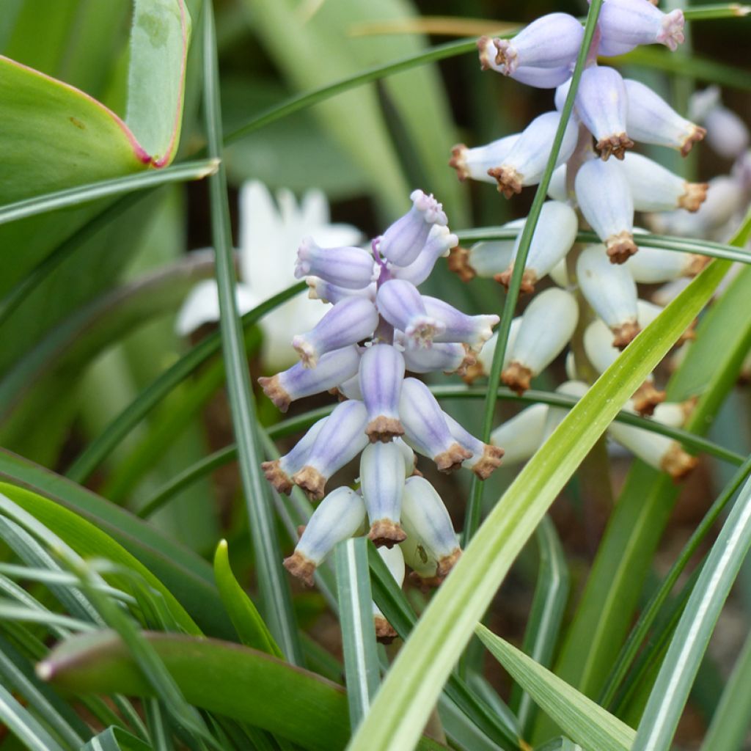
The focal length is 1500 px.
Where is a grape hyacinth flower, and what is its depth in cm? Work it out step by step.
Position in the image: (594, 202)
Edges: (526, 458), (613, 0)
Size in the image = √((613 - 526)² + (458 - 0)²) = 466 px
Actual size ≈ 3.9 cm
Distance from the camera = focal length · actual size / size in the image = 1500 · 3.9 / 466 = 12.6 cm
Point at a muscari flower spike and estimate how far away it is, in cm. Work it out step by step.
Position in the image: (381, 398)
Edges: (378, 632), (414, 191)
Size in the image = √((414 - 378)² + (632 - 191)²) = 442 px
Actual size ≈ 3.3 cm
Distance from the camera = focal length · actual size / size in the image = 1500 · 3.3 / 442 = 11.2 cm
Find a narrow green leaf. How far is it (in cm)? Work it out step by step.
Position in the image: (515, 528)
Edges: (357, 749), (710, 265)
Size in the image = √((710 - 357)² + (749 - 265)²) = 599 px
Actual size ≈ 4.0 cm
Distance from the camera = focal length · actual size / size in the image = 1500 · 4.0 / 599 = 10.0 cm
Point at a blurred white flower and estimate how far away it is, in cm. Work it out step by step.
Position in the image: (271, 266)
Edges: (263, 361), (309, 191)
Size in the image = √((309 - 263)² + (361 - 191)²) = 176 px
Actual size ≈ 2.2 cm
Distance from the camera = focal length · actual size / size in the image = 1500 · 2.2 / 176 = 18.8 cm
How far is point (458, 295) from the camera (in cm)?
17.6
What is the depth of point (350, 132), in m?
0.215
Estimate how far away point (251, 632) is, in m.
0.110
